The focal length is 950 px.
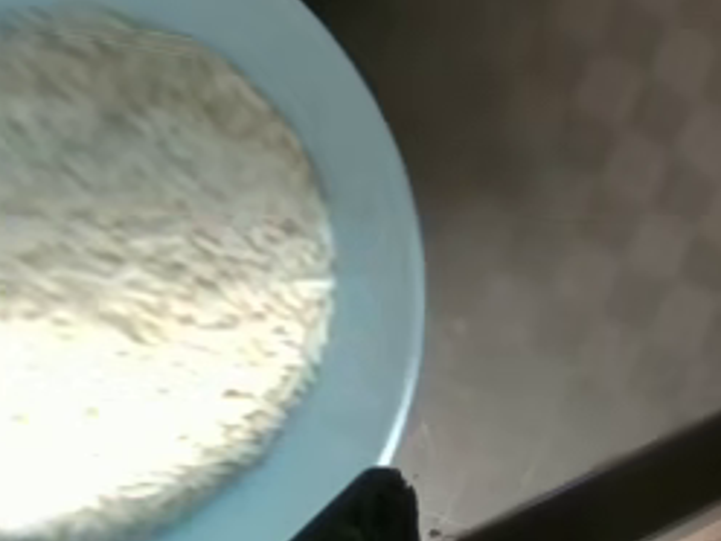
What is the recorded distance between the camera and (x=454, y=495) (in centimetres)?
19.5

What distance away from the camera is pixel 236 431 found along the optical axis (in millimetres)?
180

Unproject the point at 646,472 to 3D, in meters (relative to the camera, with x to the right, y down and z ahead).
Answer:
(0.060, 0.043, 0.196)

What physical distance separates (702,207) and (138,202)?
110 mm

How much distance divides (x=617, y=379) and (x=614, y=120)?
0.054 meters

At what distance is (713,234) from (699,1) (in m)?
0.049

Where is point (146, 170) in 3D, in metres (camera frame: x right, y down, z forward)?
(-0.036, -0.018, 0.178)

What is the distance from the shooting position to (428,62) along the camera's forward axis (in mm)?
181

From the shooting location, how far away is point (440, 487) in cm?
19.5

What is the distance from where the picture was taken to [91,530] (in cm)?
18.4

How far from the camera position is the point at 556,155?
186mm

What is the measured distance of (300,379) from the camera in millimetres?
178

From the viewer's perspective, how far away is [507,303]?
19.0 centimetres

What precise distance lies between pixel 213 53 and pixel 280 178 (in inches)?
0.98

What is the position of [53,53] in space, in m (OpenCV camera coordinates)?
(-0.052, -0.038, 0.175)

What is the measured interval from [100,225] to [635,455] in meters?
0.114

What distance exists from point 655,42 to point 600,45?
1.2cm

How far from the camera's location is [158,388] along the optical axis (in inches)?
6.94
